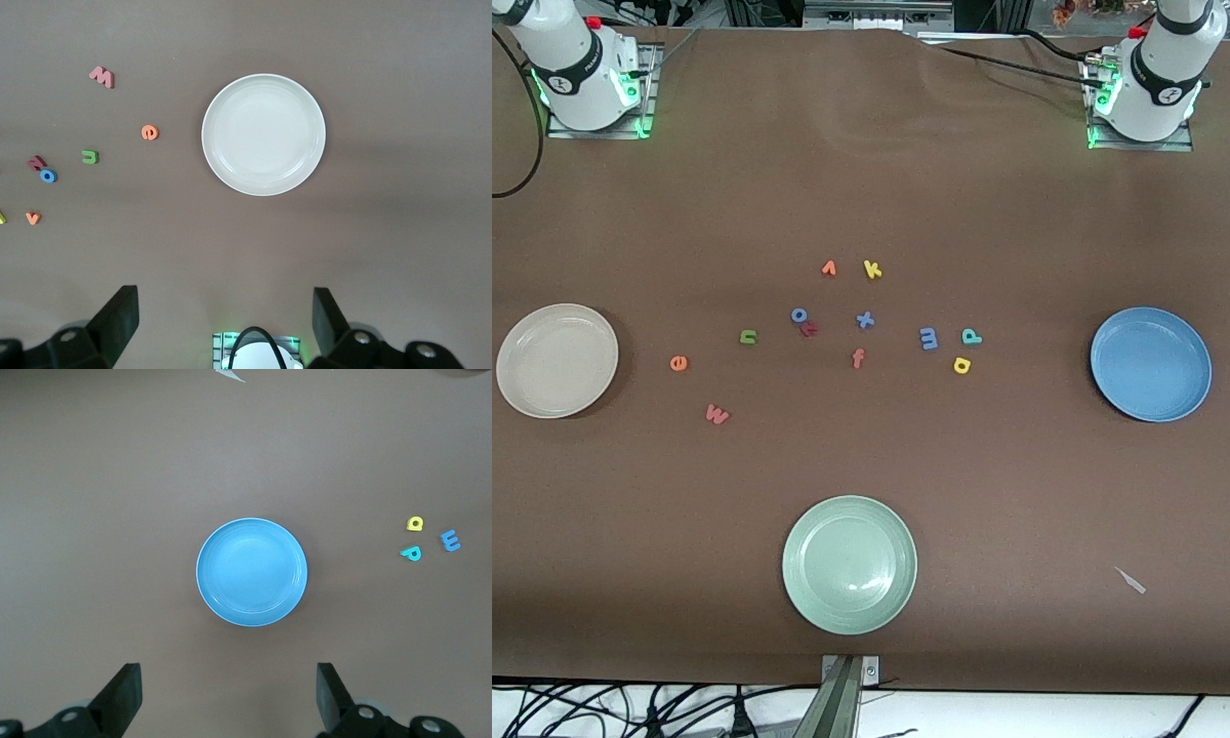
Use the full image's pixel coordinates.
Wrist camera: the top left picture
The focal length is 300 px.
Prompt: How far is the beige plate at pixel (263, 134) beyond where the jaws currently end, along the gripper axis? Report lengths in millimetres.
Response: 346 millimetres.

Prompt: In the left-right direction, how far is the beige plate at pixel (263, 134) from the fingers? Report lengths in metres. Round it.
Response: 0.04 metres right.

